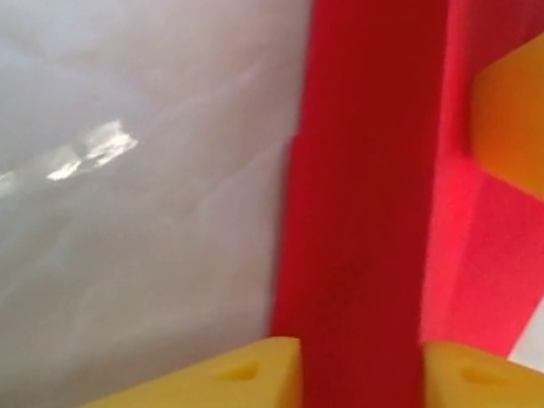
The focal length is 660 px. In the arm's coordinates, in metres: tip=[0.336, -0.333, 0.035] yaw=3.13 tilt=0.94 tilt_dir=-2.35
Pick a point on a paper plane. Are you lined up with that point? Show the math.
Paper plane: at (369, 62)
Where the gripper would land if lowered vertically: (323, 363)
Error right in the image ≈ 0.011 m
Error up in the image ≈ 0.050 m
Image right, in the arm's axes = (cos(yaw), sin(yaw)) = (cos(3.13), sin(3.13)) = (-1.000, 0.012)
Image up, in the arm's axes = (-sin(yaw), cos(yaw)) = (-0.012, -1.000)
Move = error right · image right + error up · image up = 0.011 · (-1.000, 0.012) + 0.050 · (-0.012, -1.000) = (-0.012, -0.050) m
New position = tip + move = (0.336, -0.333) + (-0.012, -0.050) = (0.324, -0.383) m
Length of the move = √((-0.012)² + (-0.050)²) = 0.051 m
Lined up (within 0.02 m)? 0.051 ≥ 0.02, so no
